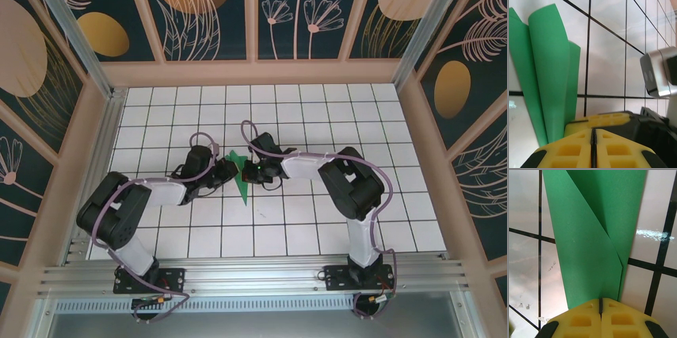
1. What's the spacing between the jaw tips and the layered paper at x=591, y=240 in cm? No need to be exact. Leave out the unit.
4
